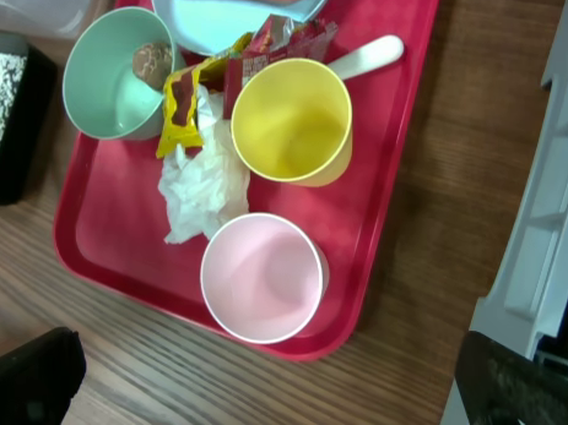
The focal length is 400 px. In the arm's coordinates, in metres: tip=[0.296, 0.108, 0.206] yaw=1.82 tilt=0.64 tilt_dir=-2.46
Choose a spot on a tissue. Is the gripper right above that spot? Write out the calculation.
Tissue: at (199, 185)
Spot straight below the gripper: (351, 291)
Gap right in the picture ~ -0.104 m
Gap up in the picture ~ 0.077 m
Picture right, in the arm's axes = (cos(yaw), sin(yaw)) = (cos(1.82), sin(1.82)) = (-0.247, 0.969)
Picture up, in the arm's axes = (-sin(yaw), cos(yaw)) = (-0.969, -0.247)
Move = gap right * picture right + gap up * picture up = -0.104 * (-0.247, 0.969) + 0.077 * (-0.969, -0.247) = (-0.049, -0.120) m
New position = tip + move = (0.296, 0.108) + (-0.049, -0.120) = (0.247, -0.012) m
Length of the move = sqrt((-0.049)**2 + (-0.120)**2) = 0.130 m
Lined up (within 0.02 m)? 0.130 >= 0.02, so no
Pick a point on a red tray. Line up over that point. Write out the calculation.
Red tray: at (104, 240)
Spot straight below the gripper: (351, 291)
Gap right in the picture ~ -0.233 m
Gap up in the picture ~ 0.041 m
Picture right, in the arm's axes = (cos(yaw), sin(yaw)) = (cos(1.82), sin(1.82)) = (-0.247, 0.969)
Picture up, in the arm's axes = (-sin(yaw), cos(yaw)) = (-0.969, -0.247)
Move = gap right * picture right + gap up * picture up = -0.233 * (-0.247, 0.969) + 0.041 * (-0.969, -0.247) = (0.018, -0.236) m
New position = tip + move = (0.296, 0.108) + (0.018, -0.236) = (0.314, -0.128) m
Length of the move = sqrt(0.018**2 + (-0.236)**2) = 0.237 m
Lined up to begin with (within 0.02 m)? 0.237 >= 0.02, so no
